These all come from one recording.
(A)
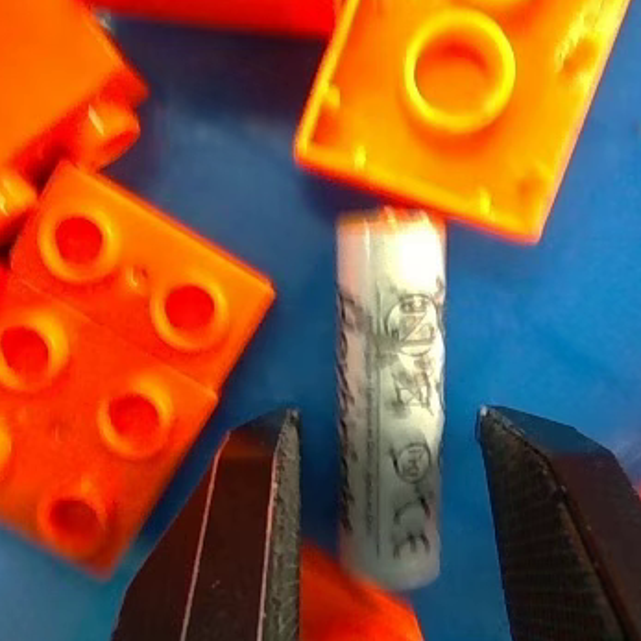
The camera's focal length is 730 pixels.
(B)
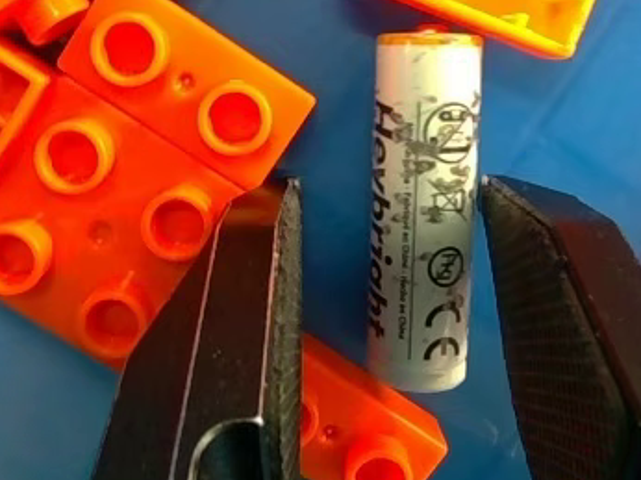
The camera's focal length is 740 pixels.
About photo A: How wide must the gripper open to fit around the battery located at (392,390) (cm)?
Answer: 1.4 centimetres
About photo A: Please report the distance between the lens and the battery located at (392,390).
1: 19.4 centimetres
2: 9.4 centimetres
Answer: 2
